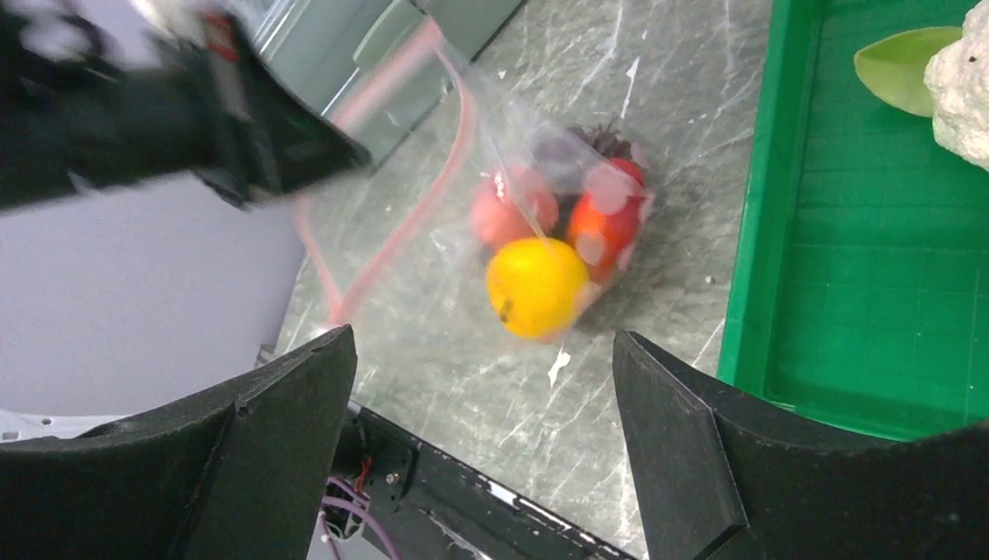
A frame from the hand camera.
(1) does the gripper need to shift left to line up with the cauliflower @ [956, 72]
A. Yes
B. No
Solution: B.
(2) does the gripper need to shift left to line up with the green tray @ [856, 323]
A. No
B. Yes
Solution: A.
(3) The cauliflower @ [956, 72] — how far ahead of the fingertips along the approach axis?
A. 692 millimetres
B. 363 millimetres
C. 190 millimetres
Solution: C.
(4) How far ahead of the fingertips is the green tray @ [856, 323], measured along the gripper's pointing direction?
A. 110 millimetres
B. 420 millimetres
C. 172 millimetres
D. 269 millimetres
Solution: A.
